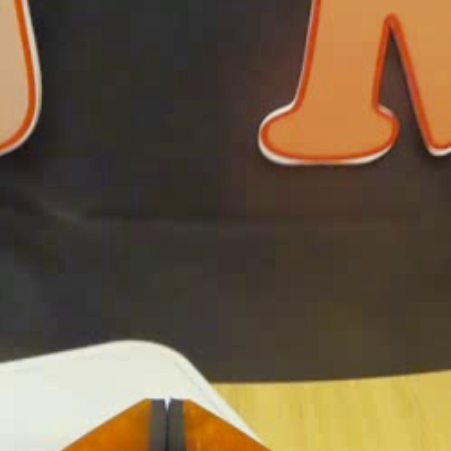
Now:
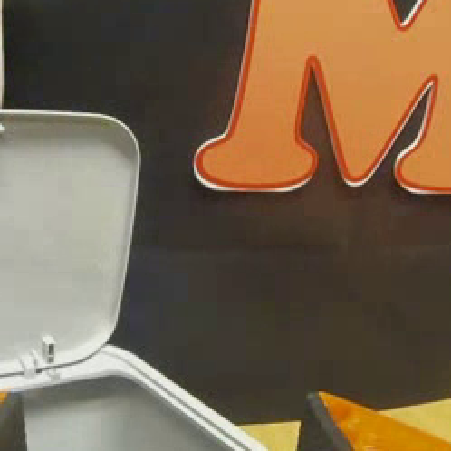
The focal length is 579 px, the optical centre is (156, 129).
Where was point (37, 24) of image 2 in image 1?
out of view
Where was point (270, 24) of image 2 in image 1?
out of view
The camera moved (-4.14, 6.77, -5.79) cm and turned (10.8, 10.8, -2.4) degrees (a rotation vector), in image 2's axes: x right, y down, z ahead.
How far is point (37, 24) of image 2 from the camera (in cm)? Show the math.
In image 1: out of view, so can't triangulate
Estimated depth ≈ 51.7 cm
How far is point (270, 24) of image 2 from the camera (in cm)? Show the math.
In image 1: out of view, so can't triangulate
Estimated depth ≈ 53.3 cm
